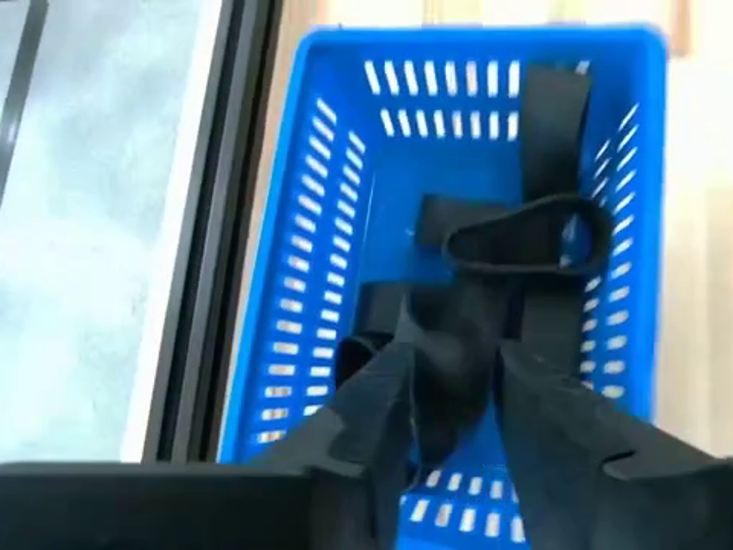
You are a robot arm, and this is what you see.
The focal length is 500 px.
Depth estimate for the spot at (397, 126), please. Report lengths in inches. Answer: Around 7.3 in.
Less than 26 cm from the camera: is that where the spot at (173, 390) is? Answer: yes
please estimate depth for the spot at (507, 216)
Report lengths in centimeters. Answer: The depth is 14.6 cm.
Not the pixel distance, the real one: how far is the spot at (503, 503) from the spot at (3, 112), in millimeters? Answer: I'd say 1886 mm.
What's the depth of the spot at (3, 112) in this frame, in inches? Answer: Roughly 61.6 in.
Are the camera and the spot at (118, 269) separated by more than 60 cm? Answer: yes
